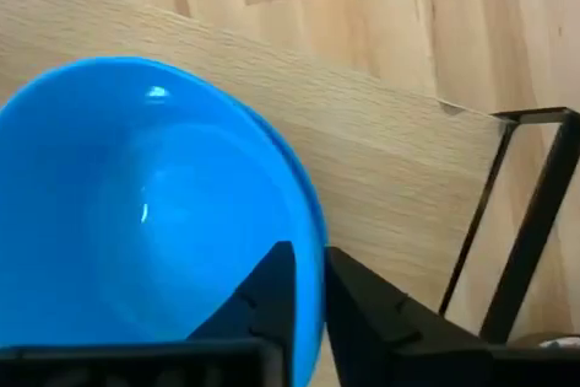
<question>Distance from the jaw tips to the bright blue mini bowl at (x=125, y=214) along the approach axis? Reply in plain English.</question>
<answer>Still 2.2 inches.</answer>
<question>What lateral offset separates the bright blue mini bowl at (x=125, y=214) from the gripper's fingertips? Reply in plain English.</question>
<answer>That's 2.9 inches left.</answer>
